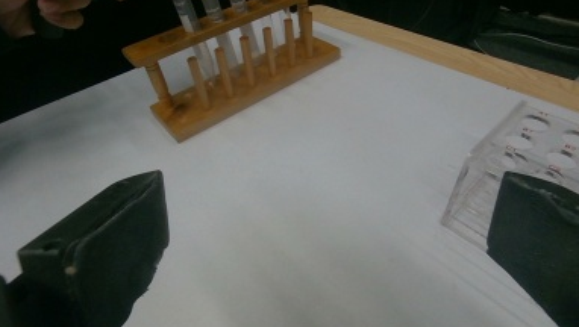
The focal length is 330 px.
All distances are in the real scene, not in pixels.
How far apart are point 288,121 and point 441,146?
0.506 ft

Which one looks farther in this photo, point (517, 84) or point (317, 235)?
point (517, 84)

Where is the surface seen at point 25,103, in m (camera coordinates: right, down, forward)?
(-0.364, -0.082, 0.454)

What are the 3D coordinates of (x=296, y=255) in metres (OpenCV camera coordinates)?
(0.005, 0.068, 0.244)

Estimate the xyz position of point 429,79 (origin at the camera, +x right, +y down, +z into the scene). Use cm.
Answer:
(16.6, -9.9, 38.6)

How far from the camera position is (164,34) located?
33.5 centimetres

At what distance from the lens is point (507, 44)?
1.604m

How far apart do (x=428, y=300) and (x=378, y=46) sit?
352 mm

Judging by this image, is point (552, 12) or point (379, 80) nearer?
point (379, 80)

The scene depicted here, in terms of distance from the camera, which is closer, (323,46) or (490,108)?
(490,108)

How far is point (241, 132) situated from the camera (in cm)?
35.0

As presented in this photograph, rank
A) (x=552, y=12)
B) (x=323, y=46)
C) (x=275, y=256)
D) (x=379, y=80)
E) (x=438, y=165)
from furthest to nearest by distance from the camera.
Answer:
1. (x=552, y=12)
2. (x=323, y=46)
3. (x=379, y=80)
4. (x=438, y=165)
5. (x=275, y=256)

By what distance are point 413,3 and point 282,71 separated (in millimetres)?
1280

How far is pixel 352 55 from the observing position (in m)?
0.443

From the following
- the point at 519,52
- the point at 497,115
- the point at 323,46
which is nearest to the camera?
the point at 497,115

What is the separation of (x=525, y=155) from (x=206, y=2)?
310mm

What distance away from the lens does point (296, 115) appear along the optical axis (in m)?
0.362

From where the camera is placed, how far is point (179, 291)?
9.13 inches

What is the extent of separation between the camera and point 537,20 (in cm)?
175.1

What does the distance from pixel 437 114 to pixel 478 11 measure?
56.07 inches

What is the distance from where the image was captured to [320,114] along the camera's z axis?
1.181 feet

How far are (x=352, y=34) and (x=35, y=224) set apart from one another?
0.484 m

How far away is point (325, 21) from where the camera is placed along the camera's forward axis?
575 millimetres
